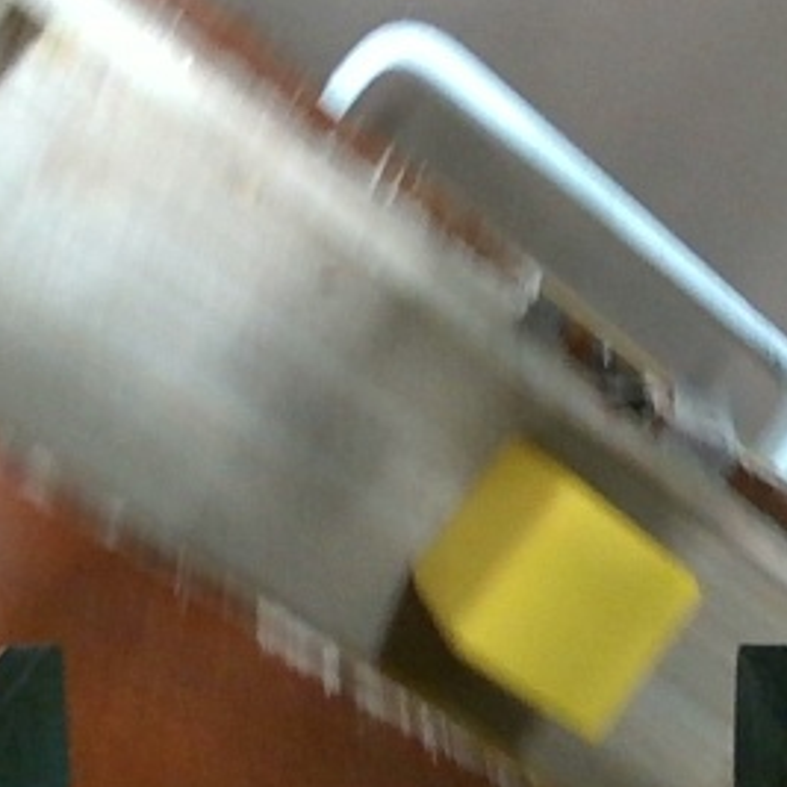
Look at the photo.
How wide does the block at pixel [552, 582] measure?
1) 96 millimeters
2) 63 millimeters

2

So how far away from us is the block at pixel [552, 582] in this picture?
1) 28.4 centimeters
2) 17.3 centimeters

1

